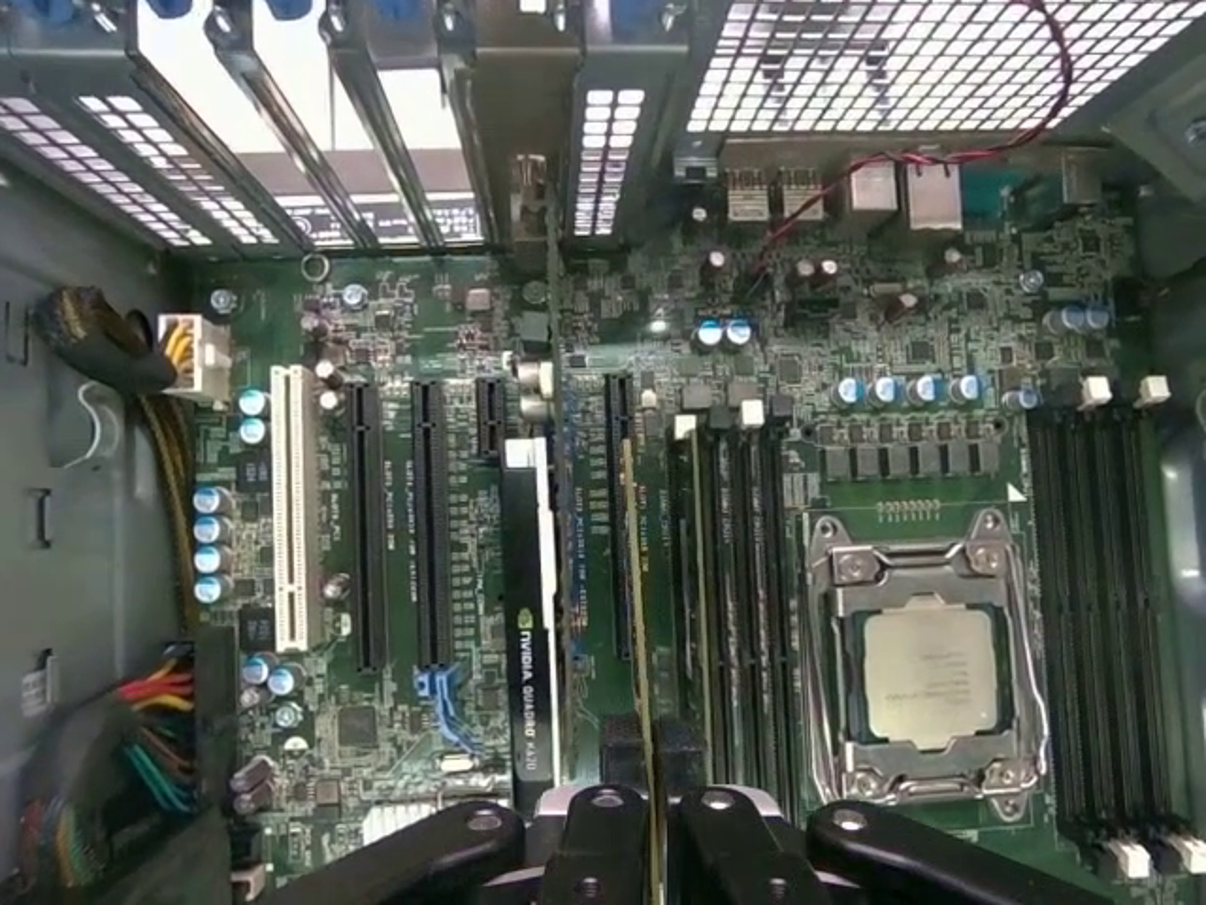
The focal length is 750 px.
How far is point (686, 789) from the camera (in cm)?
12.6
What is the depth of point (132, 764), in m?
0.190
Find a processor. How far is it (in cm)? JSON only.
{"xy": [928, 675], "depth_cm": 23.9}
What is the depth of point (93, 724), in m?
0.172
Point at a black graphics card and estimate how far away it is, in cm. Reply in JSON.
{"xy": [524, 625], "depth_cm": 17.1}
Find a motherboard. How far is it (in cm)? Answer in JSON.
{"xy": [473, 304], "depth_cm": 24.3}
